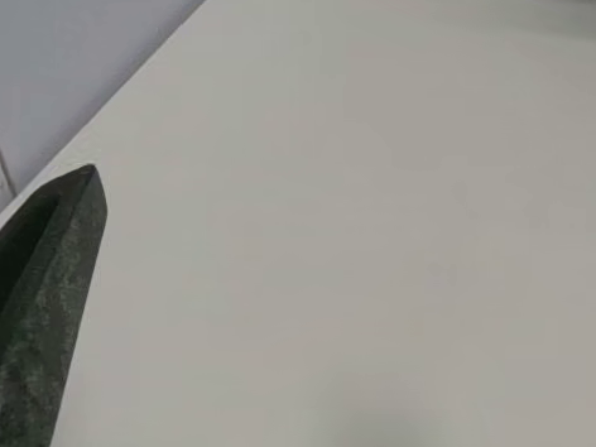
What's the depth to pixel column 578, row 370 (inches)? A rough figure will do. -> 10 in
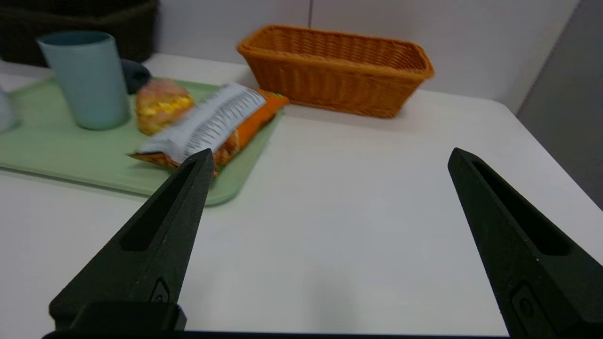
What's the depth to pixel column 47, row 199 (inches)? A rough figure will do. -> 11 in
